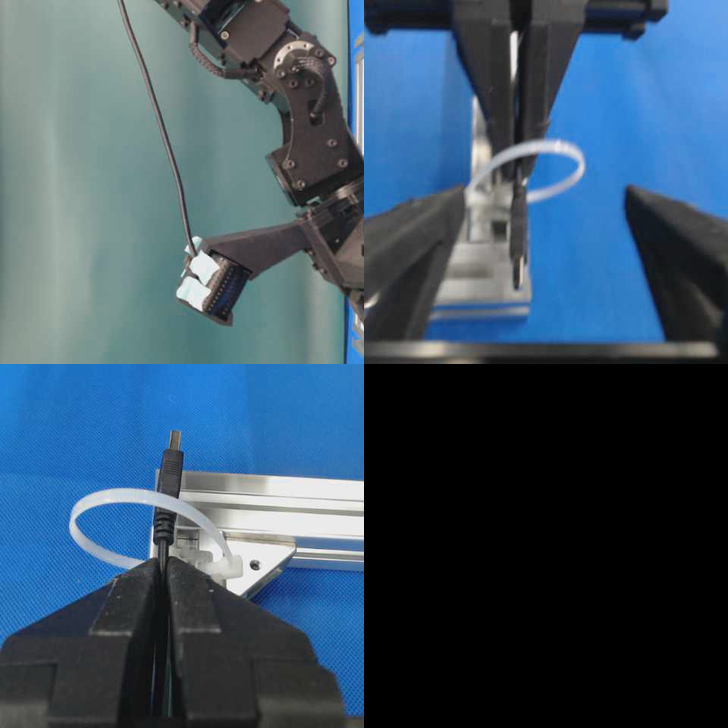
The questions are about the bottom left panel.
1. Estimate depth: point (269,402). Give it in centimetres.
approximately 26.1 centimetres
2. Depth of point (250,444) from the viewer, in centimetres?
approximately 24.6 centimetres
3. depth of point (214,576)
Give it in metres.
approximately 0.173 metres
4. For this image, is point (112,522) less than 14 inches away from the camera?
yes
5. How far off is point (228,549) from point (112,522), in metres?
approximately 0.074 metres
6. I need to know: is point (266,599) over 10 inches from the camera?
no
